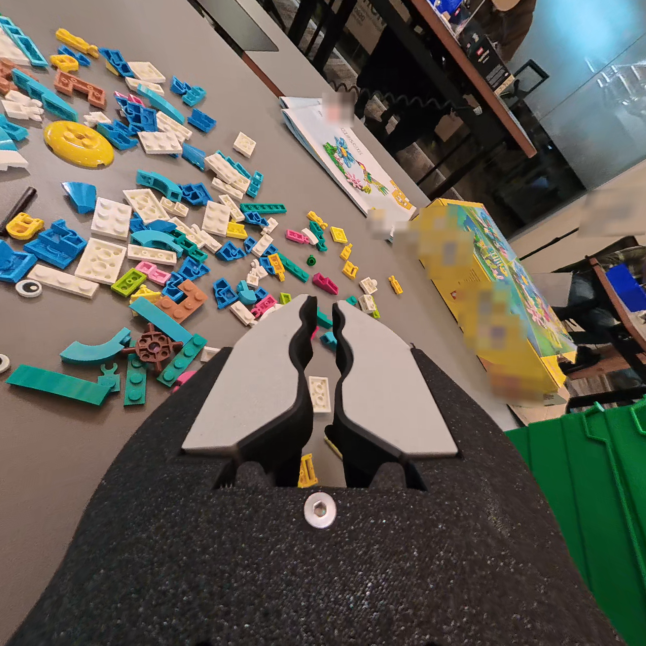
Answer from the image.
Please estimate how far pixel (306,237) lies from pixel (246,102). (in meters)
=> about 0.173 m
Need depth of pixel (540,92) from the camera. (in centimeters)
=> about 261.1 cm
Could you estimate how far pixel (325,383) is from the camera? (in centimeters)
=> about 19.5 cm
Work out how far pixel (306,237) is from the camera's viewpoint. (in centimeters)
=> about 24.5 cm
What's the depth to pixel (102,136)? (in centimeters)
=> about 17.6 cm
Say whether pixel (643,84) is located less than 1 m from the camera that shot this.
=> nope
